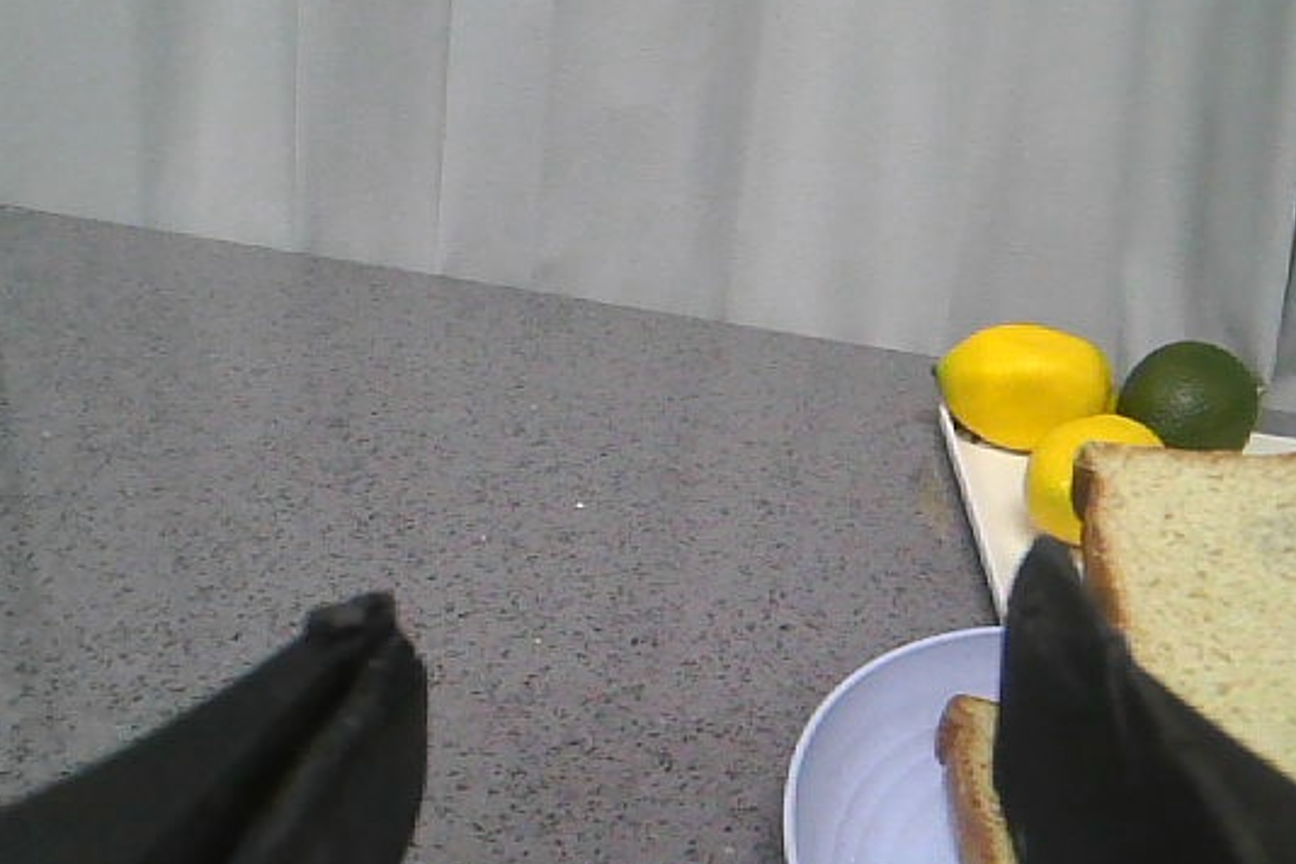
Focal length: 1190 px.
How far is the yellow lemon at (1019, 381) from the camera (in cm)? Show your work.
True size ≈ 7.9 cm
Opposite edges: (952, 417), (1092, 344)
Size in the image = √((1092 - 952)² + (417 - 344)²) = 158 px
Distance from the camera = focal length × true size / size in the image = 1190 × 7.9 / 158 = 59.5 cm
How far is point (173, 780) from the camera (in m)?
0.07
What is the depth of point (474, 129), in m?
0.71
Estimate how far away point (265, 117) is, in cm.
71.8
